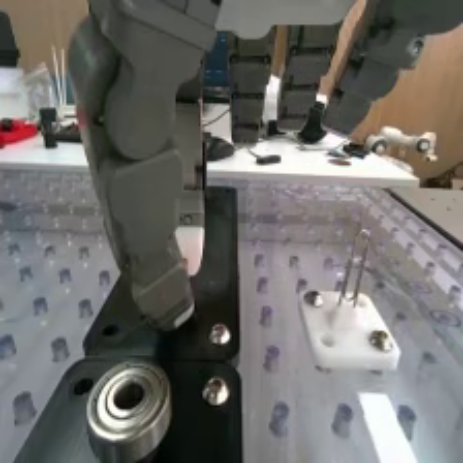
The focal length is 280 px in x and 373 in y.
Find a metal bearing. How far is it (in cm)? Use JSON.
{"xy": [129, 412], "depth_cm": 7.7}
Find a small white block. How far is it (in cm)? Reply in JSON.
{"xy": [337, 335], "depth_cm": 13.0}
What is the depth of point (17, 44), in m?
2.27
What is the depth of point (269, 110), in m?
1.00
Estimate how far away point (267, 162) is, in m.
0.69
